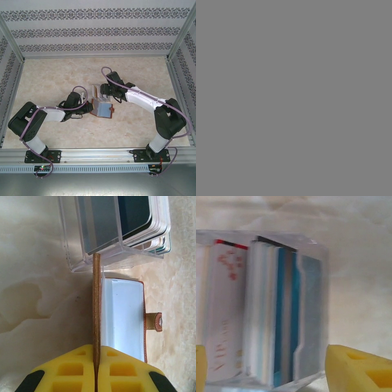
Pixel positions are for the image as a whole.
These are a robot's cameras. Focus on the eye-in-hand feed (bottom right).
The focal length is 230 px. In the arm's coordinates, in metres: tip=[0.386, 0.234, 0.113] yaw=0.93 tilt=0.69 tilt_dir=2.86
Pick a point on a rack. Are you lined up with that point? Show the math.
Rack: pixel (232, 307)
Where the gripper would land, going straight down: (289, 341)
Gap right in the picture: about -0.037 m
Gap up in the picture: about 0.021 m
Picture right, in the arm's axes = (cos(yaw), sin(yaw)) = (cos(0.93), sin(0.93)) = (0.598, 0.802)
Picture up, in the arm's axes = (-sin(yaw), cos(yaw)) = (-0.802, 0.598)
Move = gap right * picture right + gap up * picture up = -0.037 * (0.598, 0.802) + 0.021 * (-0.802, 0.598) = (-0.039, -0.017) m
Goal = tip + move = (0.386, 0.234) + (-0.039, -0.017) = (0.347, 0.217) m
Distance to move = sqrt((-0.039)^2 + (-0.017)^2) = 0.043 m
Lined up (within 0.02 m)? 0.043 >= 0.02, so no
